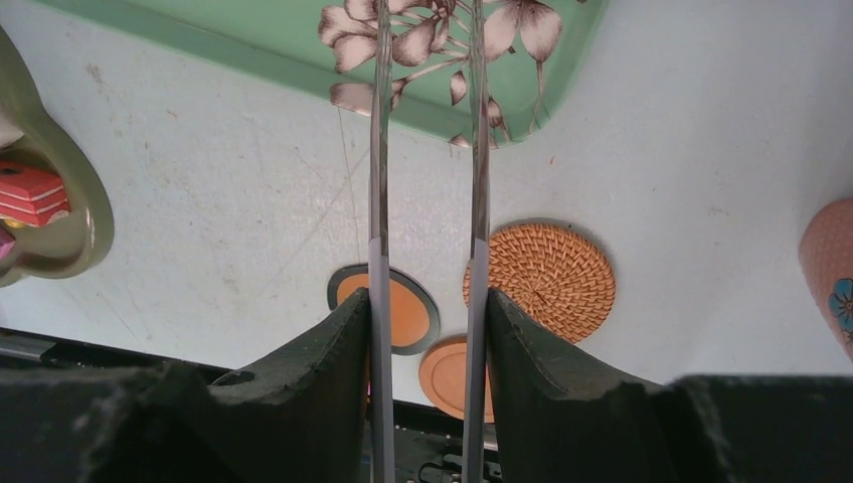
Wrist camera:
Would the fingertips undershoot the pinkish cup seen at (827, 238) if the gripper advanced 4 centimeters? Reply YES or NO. YES
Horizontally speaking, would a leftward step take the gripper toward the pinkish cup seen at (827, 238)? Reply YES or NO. NO
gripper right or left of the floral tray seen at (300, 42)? right
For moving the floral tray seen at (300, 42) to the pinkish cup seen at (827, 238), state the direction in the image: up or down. down
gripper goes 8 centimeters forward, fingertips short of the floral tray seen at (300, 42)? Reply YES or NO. YES
